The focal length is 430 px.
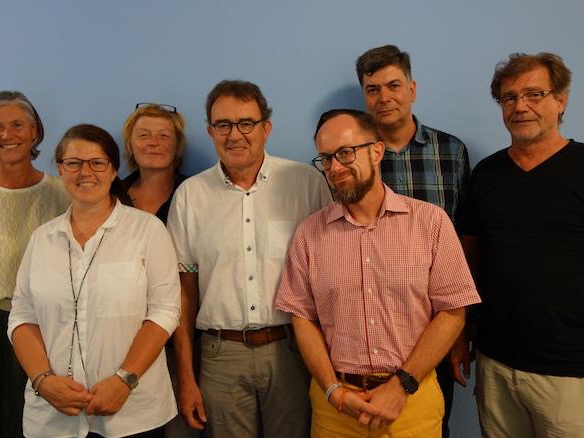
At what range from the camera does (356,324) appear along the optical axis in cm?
148

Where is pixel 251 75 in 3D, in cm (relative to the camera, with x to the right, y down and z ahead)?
(-22, -76, 228)

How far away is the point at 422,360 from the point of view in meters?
1.43

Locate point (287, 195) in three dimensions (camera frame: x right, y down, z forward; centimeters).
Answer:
(-2, -10, 181)

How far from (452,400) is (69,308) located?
1748 millimetres

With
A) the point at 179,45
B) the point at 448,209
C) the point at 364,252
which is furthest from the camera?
the point at 179,45

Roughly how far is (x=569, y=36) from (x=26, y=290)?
2693mm

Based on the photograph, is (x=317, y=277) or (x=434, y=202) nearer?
(x=317, y=277)

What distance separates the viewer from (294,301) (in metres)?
1.59

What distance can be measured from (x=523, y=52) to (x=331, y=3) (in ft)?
3.24

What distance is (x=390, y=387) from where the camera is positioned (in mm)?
1404

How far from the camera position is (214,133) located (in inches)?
69.0

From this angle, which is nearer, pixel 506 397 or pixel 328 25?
pixel 506 397

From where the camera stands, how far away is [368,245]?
1497 millimetres

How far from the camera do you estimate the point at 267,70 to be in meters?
2.27

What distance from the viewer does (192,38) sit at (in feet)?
7.59

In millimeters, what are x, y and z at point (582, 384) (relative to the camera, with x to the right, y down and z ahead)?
(1032, 589, 1556)

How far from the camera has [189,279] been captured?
1.86 m

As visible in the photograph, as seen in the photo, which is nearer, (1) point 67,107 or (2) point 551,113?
(2) point 551,113

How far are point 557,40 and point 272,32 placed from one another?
4.65 feet

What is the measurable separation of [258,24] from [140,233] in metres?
1.32

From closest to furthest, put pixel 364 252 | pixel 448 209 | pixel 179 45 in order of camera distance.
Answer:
pixel 364 252 < pixel 448 209 < pixel 179 45

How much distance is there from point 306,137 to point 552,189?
1156 millimetres
